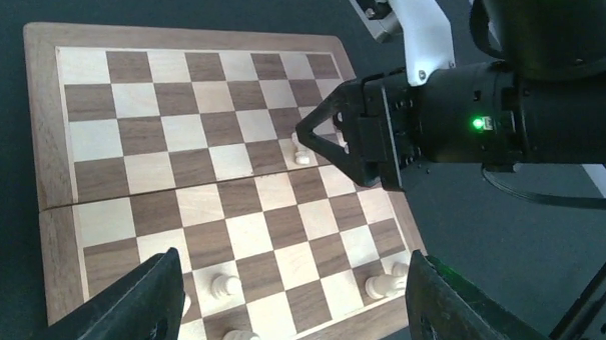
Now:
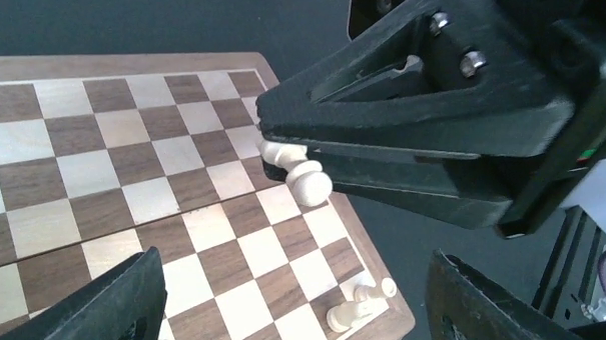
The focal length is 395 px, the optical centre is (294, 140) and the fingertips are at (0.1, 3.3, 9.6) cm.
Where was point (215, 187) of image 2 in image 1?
[284, 158]
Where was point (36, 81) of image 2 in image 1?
[149, 50]
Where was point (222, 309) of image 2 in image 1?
[279, 261]
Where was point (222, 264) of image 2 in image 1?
[283, 224]
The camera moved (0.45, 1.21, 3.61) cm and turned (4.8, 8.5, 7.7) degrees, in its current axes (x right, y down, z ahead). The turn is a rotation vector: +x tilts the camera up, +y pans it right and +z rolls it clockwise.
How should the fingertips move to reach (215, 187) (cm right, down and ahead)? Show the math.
In image 1: (284, 158)
Lens distortion: small
With the camera's turn undone = (284, 158) rotated by (-4.8, -8.5, -7.7) degrees = (229, 197)
Shift in x = 229 - 215 = 14 px
Pixels from centre = 229 - 294 = -65 px
Depth = (focal length * move right - pixels from centre * move ahead) / shift = (395 * 0.45 - (-65) * 3.61) / 14 = (177.75 - (-234.65)) / 14 = 412.4 / 14 = 29.5 cm
Right of the camera = (x - centre x) * depth / focal length = (215 - 294) * 29.5 / 395 = -5.9 cm
Down from the camera = (y - centre y) * depth / focal length = (187 - 140) * 29.5 / 395 = 3.5 cm
From the fingertips = (right, down, depth) - fingertips = (-5.9, 3.5, 29.5) - (0.1, 3.3, 9.6) = (-6.0, 0.2, 19.9) cm
Is that point where the fingertips would close? no
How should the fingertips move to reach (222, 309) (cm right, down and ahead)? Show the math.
In image 1: (279, 261)
Lens distortion: small
With the camera's turn undone = (279, 261) rotated by (-4.8, -8.5, -7.7) degrees = (238, 305)
Shift in x = 238 - 222 = 16 px
Pixels from centre = 238 - 294 = -56 px
Depth = (focal length * move right - pixels from centre * move ahead) / shift = (395 * 0.45 - (-56) * 3.61) / 16 = (177.75 - (-202.16)) / 16 = 379.91 / 16 = 23.7 cm
Right of the camera = (x - centre x) * depth / focal length = (222 - 294) * 23.7 / 395 = -4.3 cm
Down from the camera = (y - centre y) * depth / focal length = (309 - 140) * 23.7 / 395 = 10.1 cm
From the fingertips = (right, down, depth) - fingertips = (-4.3, 10.1, 23.7) - (0.1, 3.3, 9.6) = (-4.4, 6.8, 14.1) cm
Is that point where the fingertips would close? no
